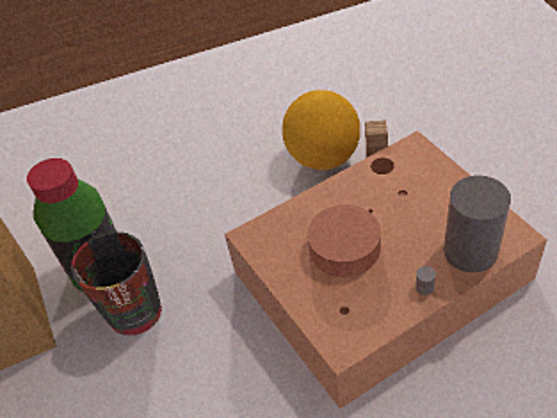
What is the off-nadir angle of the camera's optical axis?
42 deg.

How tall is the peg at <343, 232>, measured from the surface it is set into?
0.02 metres.

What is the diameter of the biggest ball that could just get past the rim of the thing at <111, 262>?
0.05 metres.

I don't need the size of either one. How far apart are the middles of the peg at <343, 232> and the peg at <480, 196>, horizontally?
0.09 metres.

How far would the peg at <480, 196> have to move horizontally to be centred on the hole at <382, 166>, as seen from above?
0.10 metres.

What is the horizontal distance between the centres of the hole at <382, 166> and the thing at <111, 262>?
0.21 metres.

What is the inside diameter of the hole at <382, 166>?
0.02 metres.

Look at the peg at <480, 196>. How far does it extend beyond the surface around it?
0.05 metres.

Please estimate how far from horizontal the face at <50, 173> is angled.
0 deg.

